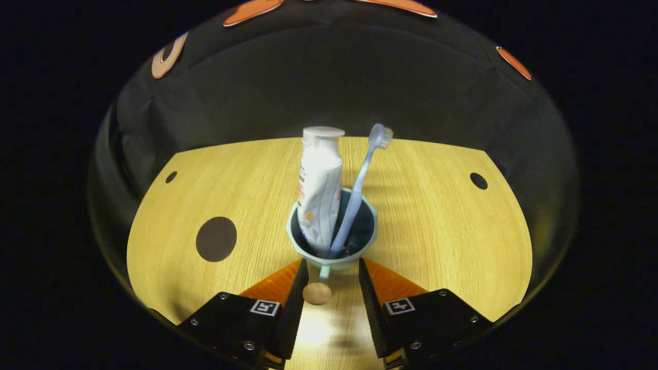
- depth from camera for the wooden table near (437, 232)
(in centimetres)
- Approximately 19.8 cm.
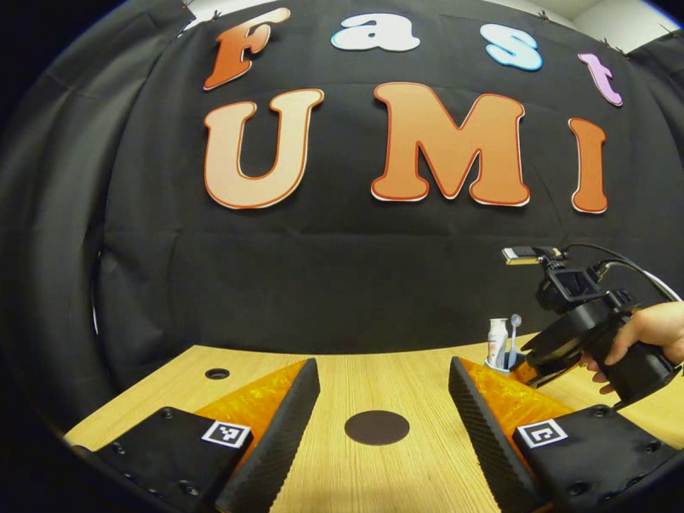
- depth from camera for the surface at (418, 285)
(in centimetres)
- Approximately 59.8 cm.
